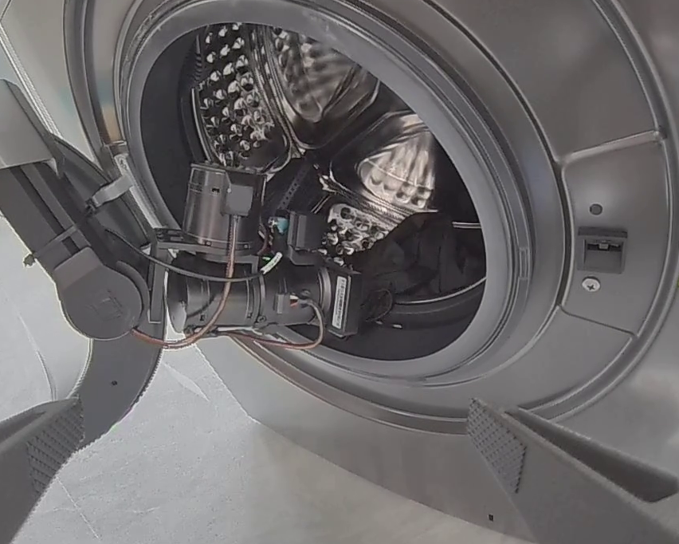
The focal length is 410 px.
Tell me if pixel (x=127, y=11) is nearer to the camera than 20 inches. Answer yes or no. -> yes
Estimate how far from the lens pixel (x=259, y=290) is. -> about 12.0 inches
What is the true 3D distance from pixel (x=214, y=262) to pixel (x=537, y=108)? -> about 8.7 inches
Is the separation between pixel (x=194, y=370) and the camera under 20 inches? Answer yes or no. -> no
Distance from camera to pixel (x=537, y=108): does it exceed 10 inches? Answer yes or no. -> no
